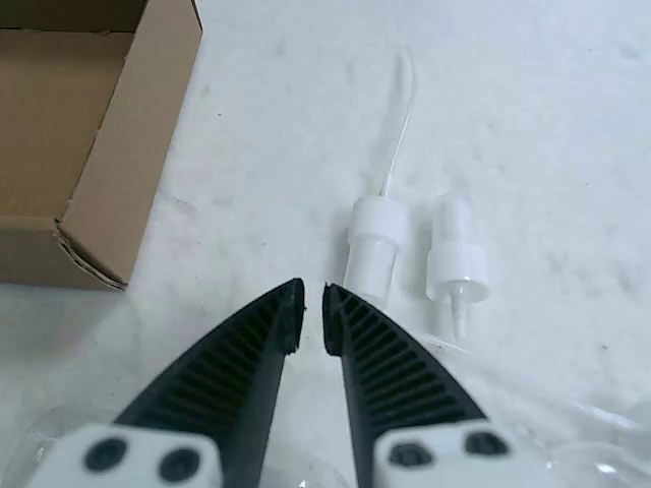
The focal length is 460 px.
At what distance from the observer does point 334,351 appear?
0.124 metres

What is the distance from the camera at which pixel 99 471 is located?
0.225 feet

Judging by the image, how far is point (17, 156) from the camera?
0.221 meters

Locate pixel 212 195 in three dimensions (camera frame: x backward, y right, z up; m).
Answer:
(-0.213, -0.057, 0.023)

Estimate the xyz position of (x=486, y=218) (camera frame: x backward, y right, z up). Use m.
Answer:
(-0.208, 0.069, 0.012)

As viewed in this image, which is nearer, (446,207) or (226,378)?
(226,378)

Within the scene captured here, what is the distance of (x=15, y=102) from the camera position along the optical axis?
23.8 centimetres

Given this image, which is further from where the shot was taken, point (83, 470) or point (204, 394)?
point (204, 394)

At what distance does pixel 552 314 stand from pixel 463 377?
4.7cm

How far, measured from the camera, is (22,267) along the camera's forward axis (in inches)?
6.64

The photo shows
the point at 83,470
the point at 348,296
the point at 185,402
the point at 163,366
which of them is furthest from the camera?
the point at 163,366

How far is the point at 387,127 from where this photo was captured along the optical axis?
0.770 feet

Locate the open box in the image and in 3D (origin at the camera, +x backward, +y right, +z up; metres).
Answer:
[101,132], at (-0.158, -0.080, 0.038)

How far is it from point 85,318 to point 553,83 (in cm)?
25.7

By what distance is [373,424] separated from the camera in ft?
0.285

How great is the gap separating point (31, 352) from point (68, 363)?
0.054 ft

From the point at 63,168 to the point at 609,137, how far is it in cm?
26.8

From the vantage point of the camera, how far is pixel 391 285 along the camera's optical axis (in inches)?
7.53
